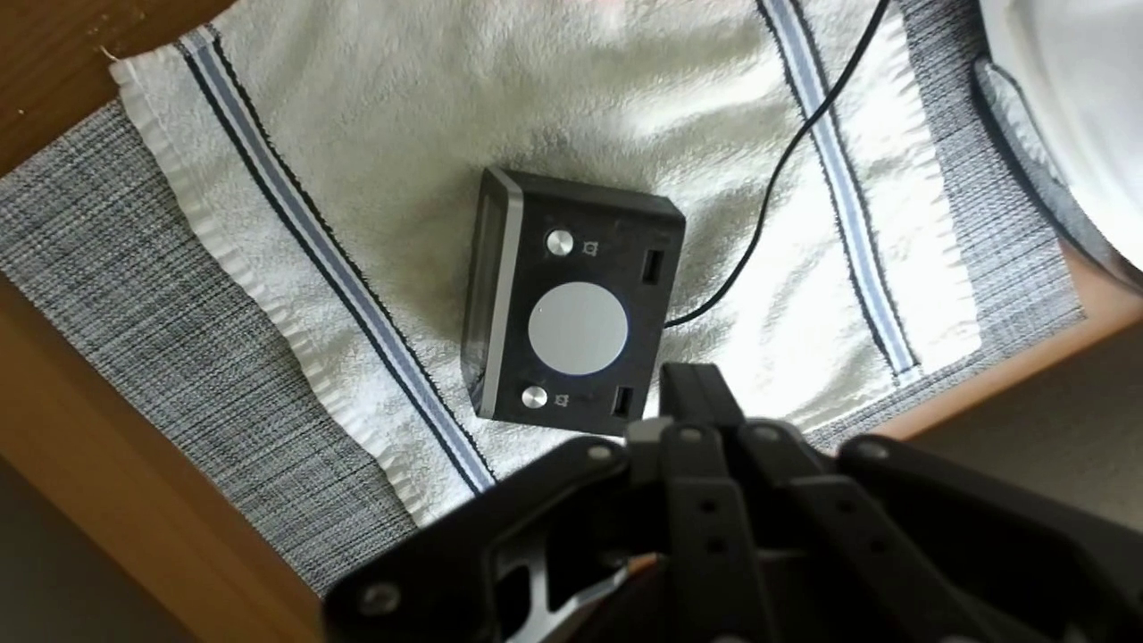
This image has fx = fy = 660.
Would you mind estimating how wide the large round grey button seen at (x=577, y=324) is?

3.8 cm

